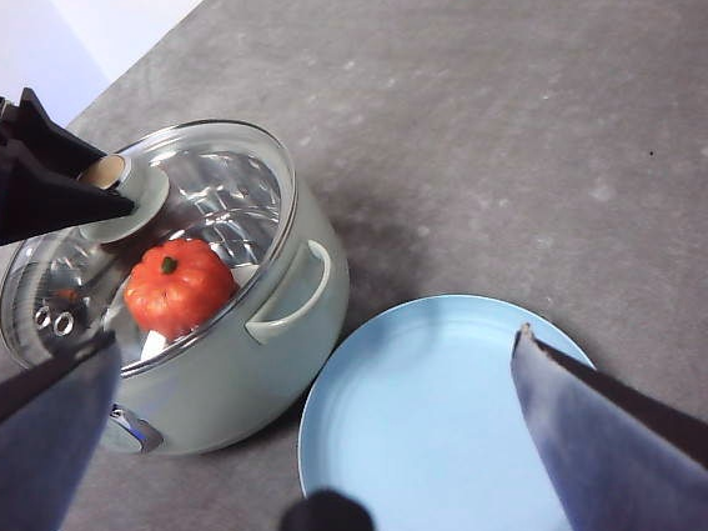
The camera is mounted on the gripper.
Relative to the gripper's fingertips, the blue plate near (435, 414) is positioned 3.2 in to the right, 7.2 in down and 8.1 in forward.
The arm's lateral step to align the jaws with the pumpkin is 4.0 in to the left.
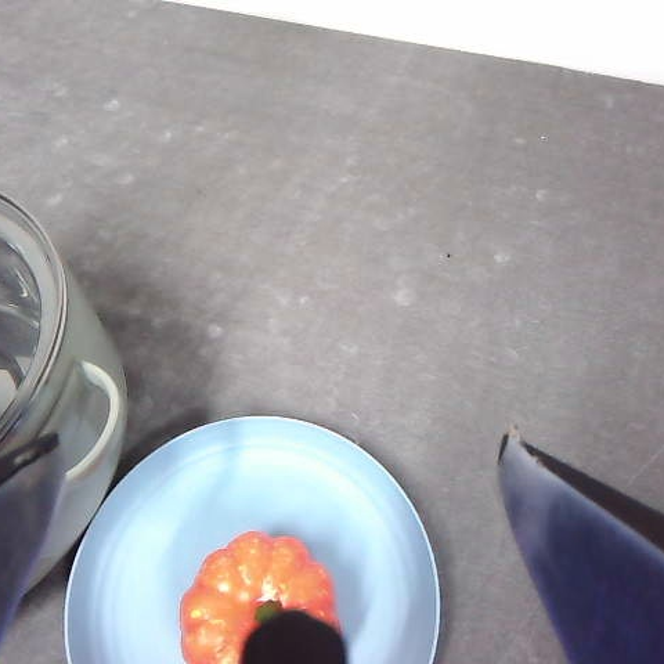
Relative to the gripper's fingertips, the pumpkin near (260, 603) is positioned 0.4 in to the left, 6.2 in down and 4.5 in forward.
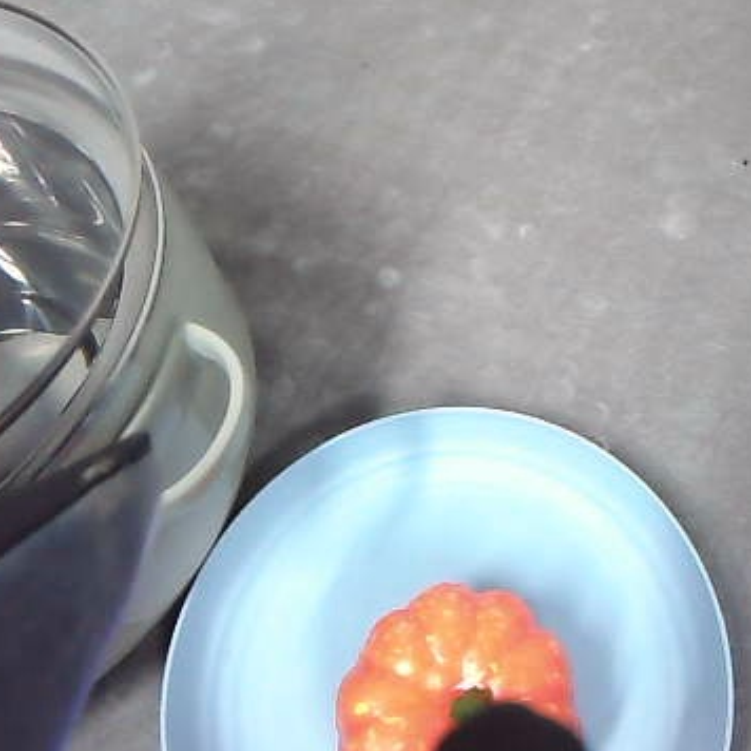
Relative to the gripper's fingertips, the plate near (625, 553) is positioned 2.0 in to the right, 6.4 in down and 7.5 in forward.
